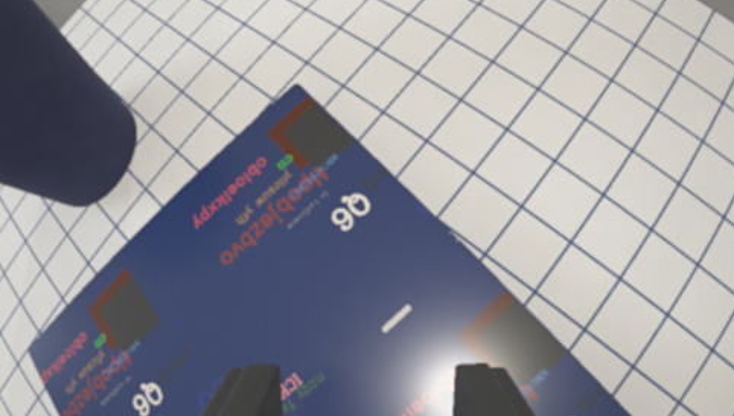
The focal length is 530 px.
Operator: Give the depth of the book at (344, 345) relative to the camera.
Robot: 6.3 inches
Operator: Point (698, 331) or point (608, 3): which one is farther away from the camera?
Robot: Point (608, 3)
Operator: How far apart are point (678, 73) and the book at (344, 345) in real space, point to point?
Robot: 6.3 inches
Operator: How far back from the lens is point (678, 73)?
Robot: 7.1 inches
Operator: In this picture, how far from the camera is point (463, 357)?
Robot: 6.0 inches
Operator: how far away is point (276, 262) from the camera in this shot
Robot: 6.8 inches
